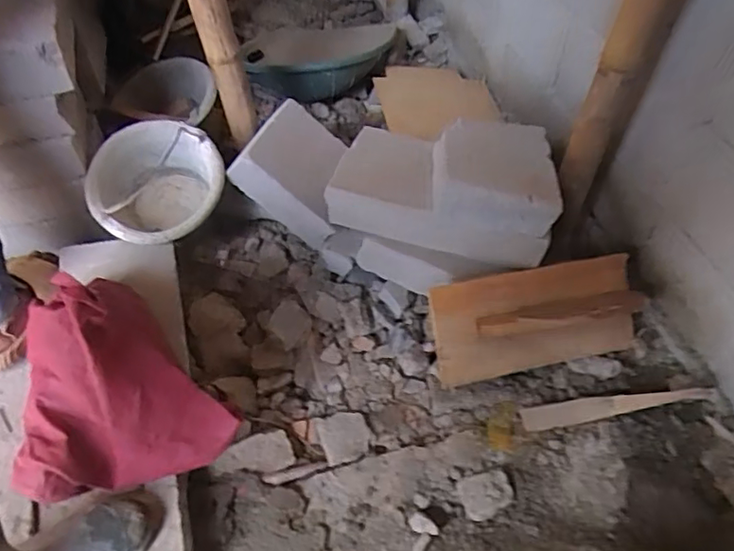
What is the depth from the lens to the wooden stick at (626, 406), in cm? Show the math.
Edge pixels: (520, 421), (713, 389)
True size across the view ≈ 35.0 cm
Size in pixels = √((713 − 520)² + (421 − 389)²) = 196 px
Focal length ≈ 580 px
Distance from the camera = focal length × true size / size in pixels = 580 × 35.0 / 196 = 103.6 cm
